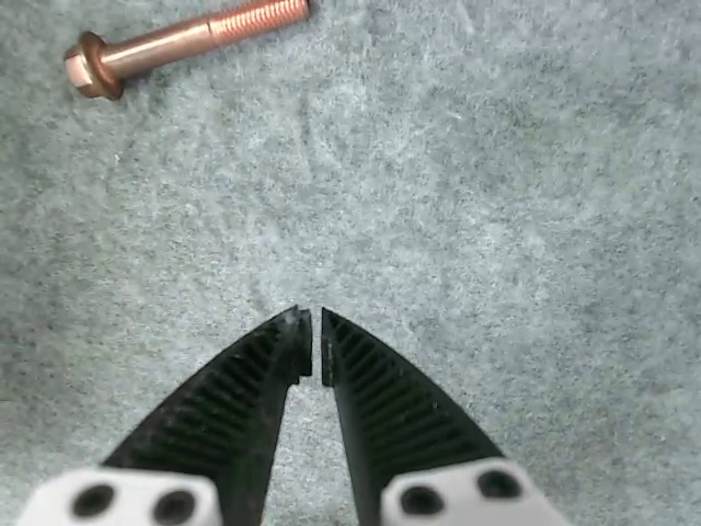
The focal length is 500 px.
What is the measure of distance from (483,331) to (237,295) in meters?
0.099

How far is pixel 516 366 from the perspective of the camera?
206 millimetres

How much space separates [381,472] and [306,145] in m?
0.113

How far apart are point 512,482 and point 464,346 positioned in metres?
0.126

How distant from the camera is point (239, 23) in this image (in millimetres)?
146

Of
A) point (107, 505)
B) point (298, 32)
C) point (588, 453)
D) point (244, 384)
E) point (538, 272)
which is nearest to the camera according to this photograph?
point (107, 505)

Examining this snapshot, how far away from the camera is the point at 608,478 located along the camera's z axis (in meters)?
0.231

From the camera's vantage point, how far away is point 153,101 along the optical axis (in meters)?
0.164

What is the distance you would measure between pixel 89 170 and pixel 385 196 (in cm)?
10.4

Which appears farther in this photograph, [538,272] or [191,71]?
[538,272]

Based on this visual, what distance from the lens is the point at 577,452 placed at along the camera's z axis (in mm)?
225

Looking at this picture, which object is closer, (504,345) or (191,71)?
(191,71)

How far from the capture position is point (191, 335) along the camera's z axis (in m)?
0.204

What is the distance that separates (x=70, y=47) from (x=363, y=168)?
0.096 meters

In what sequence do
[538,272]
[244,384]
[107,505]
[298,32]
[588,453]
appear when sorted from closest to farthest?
[107,505] < [244,384] < [298,32] < [538,272] < [588,453]

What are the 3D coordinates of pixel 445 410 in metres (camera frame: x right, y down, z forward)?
(0.020, 0.030, 0.096)

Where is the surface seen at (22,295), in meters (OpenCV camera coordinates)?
(-0.128, 0.016, 0.198)

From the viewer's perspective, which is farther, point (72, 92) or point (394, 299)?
point (394, 299)

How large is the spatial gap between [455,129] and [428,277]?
5.6cm

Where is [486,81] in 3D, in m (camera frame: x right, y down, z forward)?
(0.045, -0.055, 0.158)

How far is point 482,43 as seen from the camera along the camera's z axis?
0.502 feet

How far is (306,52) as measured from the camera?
0.156 m

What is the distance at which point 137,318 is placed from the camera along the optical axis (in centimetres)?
20.2
